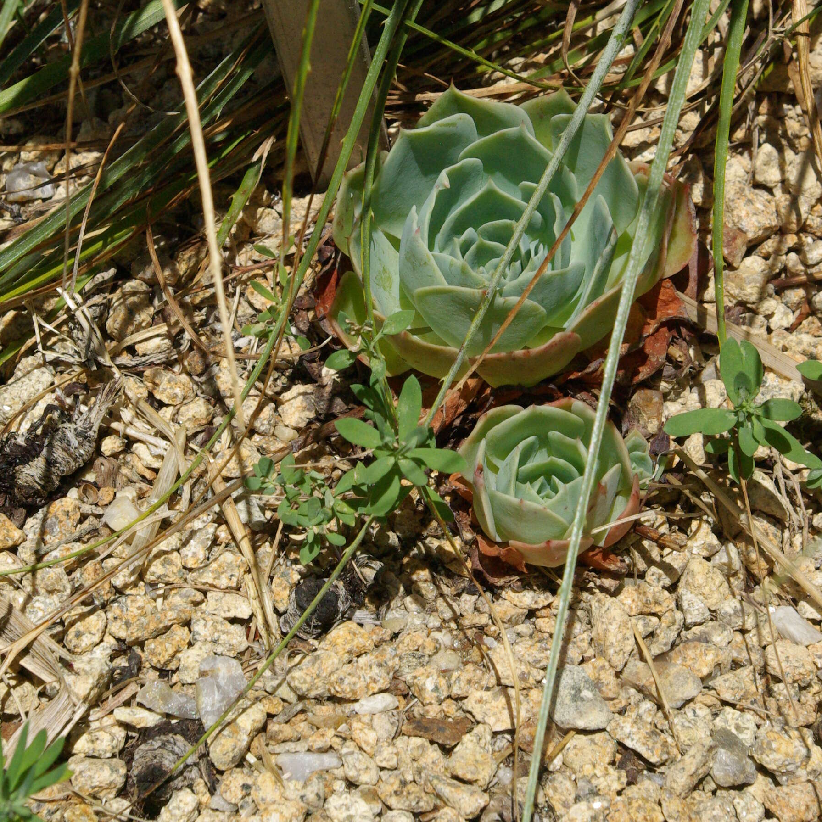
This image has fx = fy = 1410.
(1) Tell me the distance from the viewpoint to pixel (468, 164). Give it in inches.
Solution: That's 20.6 in.
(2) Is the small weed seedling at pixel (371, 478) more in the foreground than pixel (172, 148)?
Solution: Yes.
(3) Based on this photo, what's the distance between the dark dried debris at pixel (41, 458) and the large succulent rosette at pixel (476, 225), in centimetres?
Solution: Best guess: 19.3 cm.
